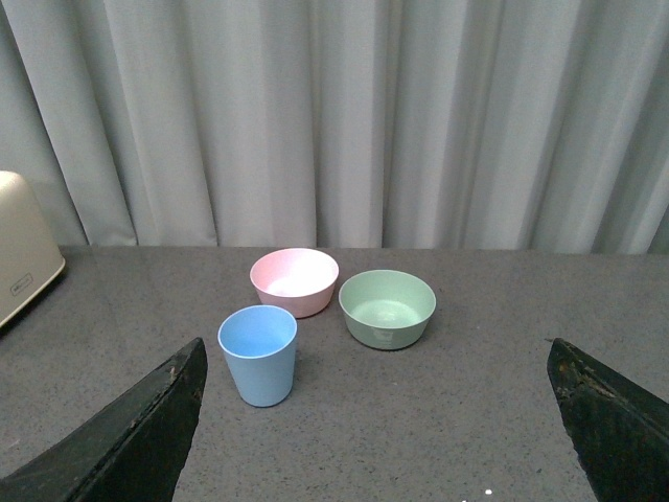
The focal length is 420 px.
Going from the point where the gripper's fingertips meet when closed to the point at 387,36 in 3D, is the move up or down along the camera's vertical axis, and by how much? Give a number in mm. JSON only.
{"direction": "up", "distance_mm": 316}

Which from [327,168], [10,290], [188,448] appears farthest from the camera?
[327,168]

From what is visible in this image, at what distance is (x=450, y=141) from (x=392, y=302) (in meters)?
0.262

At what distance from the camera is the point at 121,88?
0.591m

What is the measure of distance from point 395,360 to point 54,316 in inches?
18.03

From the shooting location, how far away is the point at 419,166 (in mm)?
668

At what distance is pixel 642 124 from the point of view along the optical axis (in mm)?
619

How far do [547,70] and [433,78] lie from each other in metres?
0.153

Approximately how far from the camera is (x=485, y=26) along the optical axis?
567 millimetres

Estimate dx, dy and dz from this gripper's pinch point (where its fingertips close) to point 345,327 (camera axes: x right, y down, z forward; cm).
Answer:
(0.5, 7.0, 43.4)

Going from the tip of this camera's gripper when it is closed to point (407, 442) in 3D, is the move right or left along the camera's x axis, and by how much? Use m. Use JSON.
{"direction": "right", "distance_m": 0.060}

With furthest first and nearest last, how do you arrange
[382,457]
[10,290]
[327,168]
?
[327,168] → [10,290] → [382,457]

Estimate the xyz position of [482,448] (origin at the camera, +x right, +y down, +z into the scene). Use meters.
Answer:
(0.137, 0.179, 0.386)

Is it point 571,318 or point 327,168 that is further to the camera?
point 327,168

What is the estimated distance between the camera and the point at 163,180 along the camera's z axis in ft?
2.119

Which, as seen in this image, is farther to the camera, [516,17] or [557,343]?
[516,17]

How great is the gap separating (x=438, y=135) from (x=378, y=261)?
0.709ft

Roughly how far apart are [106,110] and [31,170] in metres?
0.158

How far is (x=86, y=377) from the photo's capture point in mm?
465

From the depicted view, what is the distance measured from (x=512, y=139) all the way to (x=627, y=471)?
640mm

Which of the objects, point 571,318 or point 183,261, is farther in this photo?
point 183,261

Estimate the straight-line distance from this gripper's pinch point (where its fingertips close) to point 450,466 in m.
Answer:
0.330

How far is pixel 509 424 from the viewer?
0.408 m

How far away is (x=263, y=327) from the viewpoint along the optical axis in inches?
17.74

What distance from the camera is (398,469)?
0.369 metres

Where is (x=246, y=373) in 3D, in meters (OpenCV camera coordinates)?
(-0.083, 0.111, 0.390)

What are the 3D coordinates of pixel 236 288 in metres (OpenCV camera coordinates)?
(-0.145, 0.047, 0.613)
